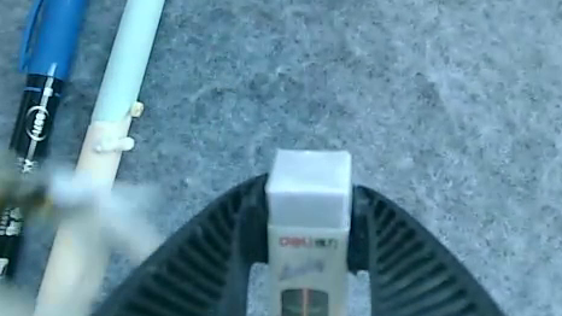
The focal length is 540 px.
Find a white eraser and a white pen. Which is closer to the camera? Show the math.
White eraser: pixel (306, 284), depth ≈ 12.0 cm
White pen: pixel (118, 92), depth ≈ 18.2 cm
Comparison: 12.0 < 18.2
Answer: white eraser
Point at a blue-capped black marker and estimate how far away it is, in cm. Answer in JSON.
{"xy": [41, 86], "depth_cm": 18.0}
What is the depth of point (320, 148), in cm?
18.8
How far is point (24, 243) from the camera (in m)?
0.17
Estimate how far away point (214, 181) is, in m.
0.18
